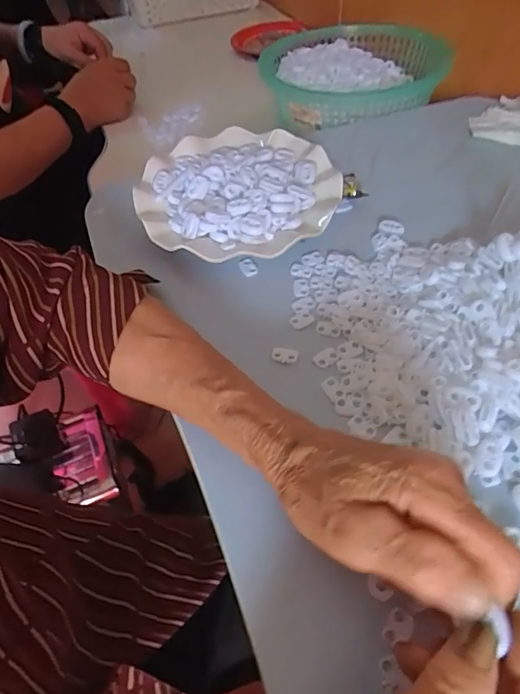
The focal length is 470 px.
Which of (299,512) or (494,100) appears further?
(494,100)

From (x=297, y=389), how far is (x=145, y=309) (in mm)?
114

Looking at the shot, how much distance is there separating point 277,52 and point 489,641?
716 mm

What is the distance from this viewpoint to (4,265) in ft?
0.891

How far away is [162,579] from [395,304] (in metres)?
0.298

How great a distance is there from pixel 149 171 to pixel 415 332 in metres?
0.288

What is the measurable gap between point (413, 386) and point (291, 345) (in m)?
0.089

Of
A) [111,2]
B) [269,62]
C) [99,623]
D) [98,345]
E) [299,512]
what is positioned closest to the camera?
[299,512]

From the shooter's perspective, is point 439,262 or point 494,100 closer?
point 439,262

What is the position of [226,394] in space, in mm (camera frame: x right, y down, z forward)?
(-19, 26, 264)

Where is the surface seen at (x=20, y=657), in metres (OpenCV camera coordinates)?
(-0.137, 0.177, 0.270)

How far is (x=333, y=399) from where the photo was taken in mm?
314

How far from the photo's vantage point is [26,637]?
0.277 metres

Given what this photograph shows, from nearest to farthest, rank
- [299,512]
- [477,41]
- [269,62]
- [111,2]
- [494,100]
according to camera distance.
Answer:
1. [299,512]
2. [494,100]
3. [269,62]
4. [477,41]
5. [111,2]

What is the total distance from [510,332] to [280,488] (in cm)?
20.0

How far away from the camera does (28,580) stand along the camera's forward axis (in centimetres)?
30.8

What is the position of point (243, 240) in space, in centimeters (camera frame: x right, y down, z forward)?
(-1.3, -8.8, 38.8)

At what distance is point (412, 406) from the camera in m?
0.299

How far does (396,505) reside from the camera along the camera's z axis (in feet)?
0.648

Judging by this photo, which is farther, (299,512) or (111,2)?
(111,2)

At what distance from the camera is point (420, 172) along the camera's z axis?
1.751ft

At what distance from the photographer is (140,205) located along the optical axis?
420 mm

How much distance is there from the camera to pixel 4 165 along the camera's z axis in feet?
2.253
